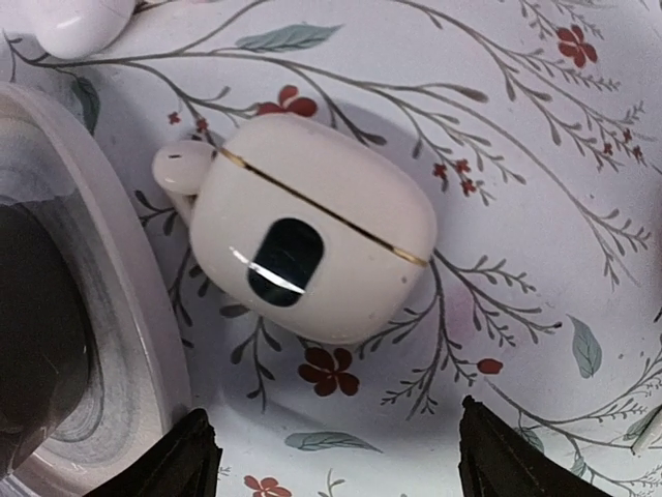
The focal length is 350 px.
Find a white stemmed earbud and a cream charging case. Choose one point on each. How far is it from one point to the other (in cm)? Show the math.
White stemmed earbud: pixel (182, 163), depth ≈ 8.0 cm
Cream charging case: pixel (313, 230), depth ≈ 6.8 cm
Offset across the image ≈ 3.7 cm
Depth offset = 8.0 - 6.8 = 1.2 cm
Straight-line distance = sqrt(offset across the image^2 + depth offset^2) = sqrt(3.7^2 + 1.2^2) = 3.9 cm
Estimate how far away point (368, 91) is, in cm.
8.5
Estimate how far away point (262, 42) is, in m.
0.08
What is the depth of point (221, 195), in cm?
7.1
